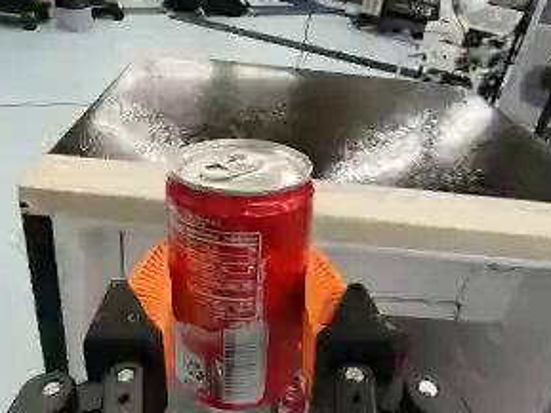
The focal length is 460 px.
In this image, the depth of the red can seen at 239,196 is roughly 15.2 cm.
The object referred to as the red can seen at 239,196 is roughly 10.5 cm long.
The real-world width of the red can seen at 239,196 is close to 4.9 cm.
